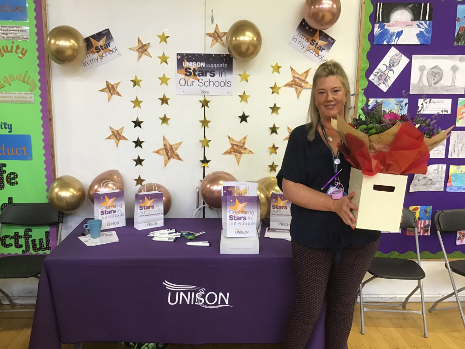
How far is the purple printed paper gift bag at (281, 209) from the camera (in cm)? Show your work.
Edges: (281, 193), (280, 229)
Physical size ≈ 24.1 cm
Size in pixels = √((281 - 280)² + (229 - 193)²) = 36 px
Focal length ≈ 320 px
Distance from the camera = focal length · physical size / size in pixels = 320 · 24.1 / 36 = 214.2 cm
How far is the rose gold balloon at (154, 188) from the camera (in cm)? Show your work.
Edges: (142, 184), (170, 209)
Physical size ≈ 27.1 cm
Size in pixels = √((170 - 142)² + (209 - 184)²) = 38 px
Distance from the camera = focal length · physical size / size in pixels = 320 · 27.1 / 38 = 228.2 cm
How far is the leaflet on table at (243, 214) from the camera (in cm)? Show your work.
Edges: (241, 196), (241, 237)
Physical size ≈ 23.5 cm
Size in pixels = 237 - 196 = 41 px
Distance from the camera = focal length · physical size / size in pixels = 320 · 23.5 / 41 = 183.4 cm
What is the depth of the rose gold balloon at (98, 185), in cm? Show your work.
Edges: (88, 192), (122, 177)
Physical size ≈ 26.6 cm
Size in pixels = √((122 - 88)² + (192 - 177)²) = 37 px
Distance from the camera = focal length · physical size / size in pixels = 320 · 26.6 / 37 = 230.1 cm
